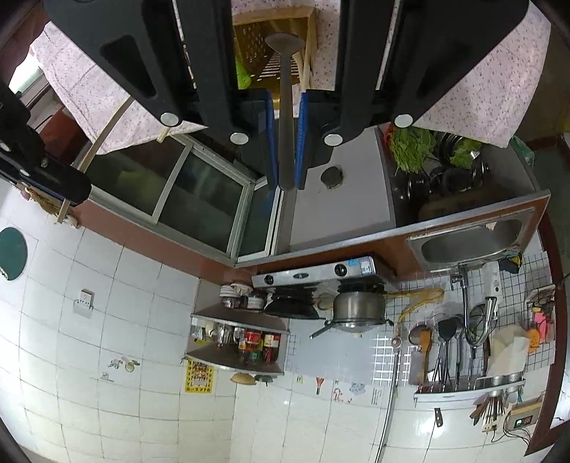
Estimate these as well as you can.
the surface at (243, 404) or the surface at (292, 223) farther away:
the surface at (243, 404)
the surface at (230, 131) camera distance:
7.5 cm
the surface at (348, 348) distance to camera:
119.7 cm
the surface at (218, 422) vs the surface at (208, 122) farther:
the surface at (218, 422)
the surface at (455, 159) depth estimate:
79.5 cm
